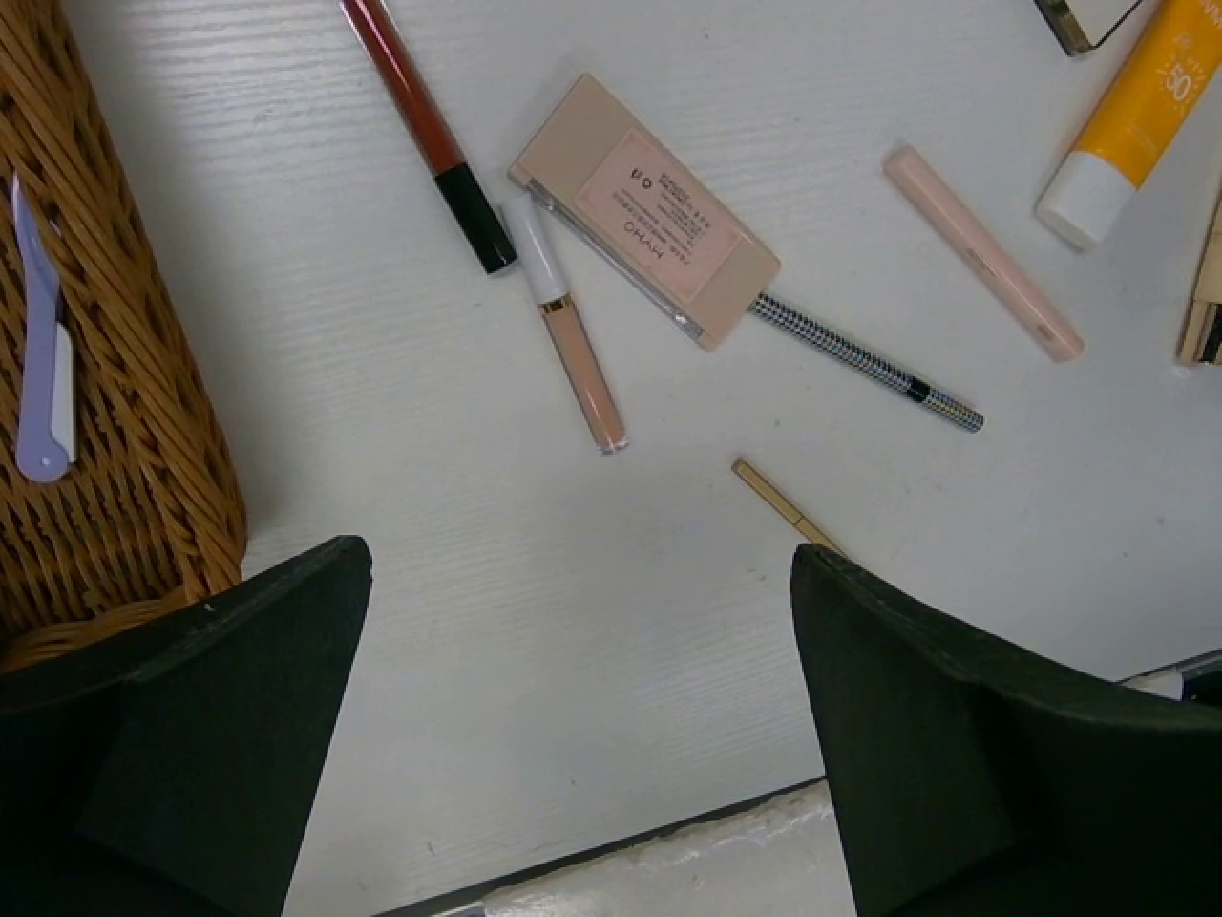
Query: Suppose the picture is spun 180°: on which side of the lip gloss does the checkered pencil near (x=860, y=360) land, left or right?
Result: left
Query: Which side of the frame, left or right, would you cut away to lose the pink stick near (x=986, y=253) while keeping the beige compact?
Result: right
Query: Suppose the picture is mirrored left-to-right. Is the pink stick near (x=986, y=253) then to the left or right of the red-brown pencil near (x=422, y=125)?
Result: left
Query: A tray lid slides in from the camera's right side. Which is hidden last: the lip gloss or the wooden stick near (x=783, y=501)?
Result: the lip gloss
